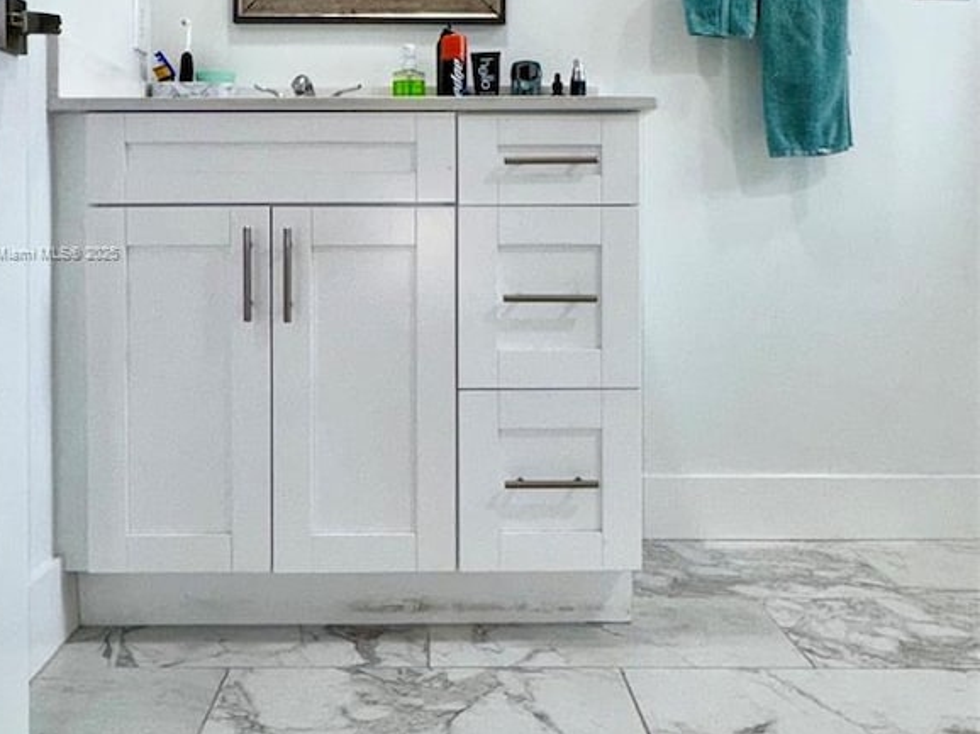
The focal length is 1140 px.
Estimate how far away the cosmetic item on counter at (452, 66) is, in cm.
225.0
